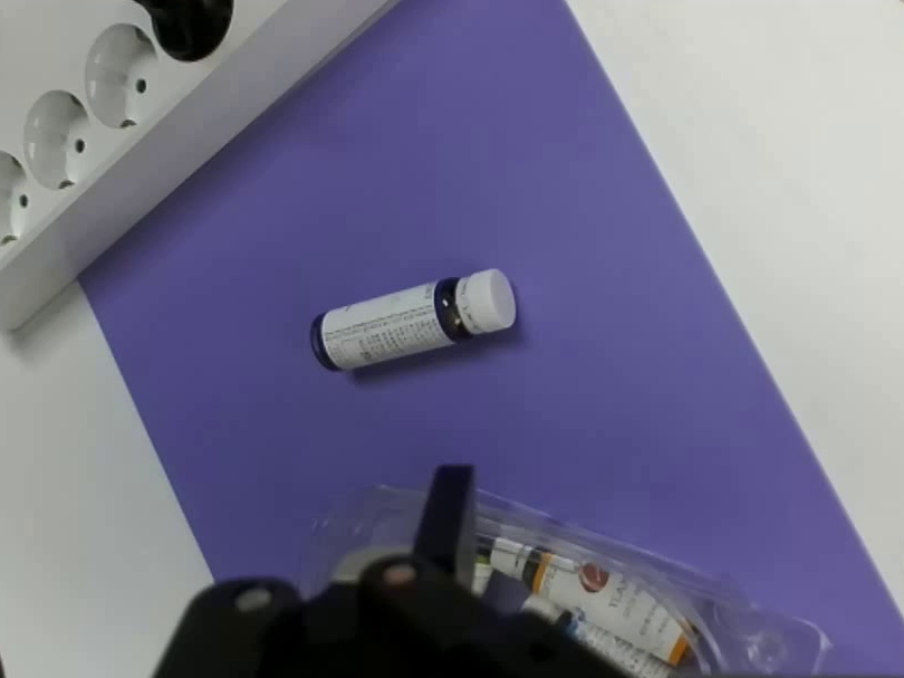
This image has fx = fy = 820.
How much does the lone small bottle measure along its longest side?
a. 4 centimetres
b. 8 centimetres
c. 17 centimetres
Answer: b
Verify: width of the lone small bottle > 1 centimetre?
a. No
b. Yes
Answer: b
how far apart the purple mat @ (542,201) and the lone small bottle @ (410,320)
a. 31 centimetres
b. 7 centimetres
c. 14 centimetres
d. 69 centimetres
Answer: b
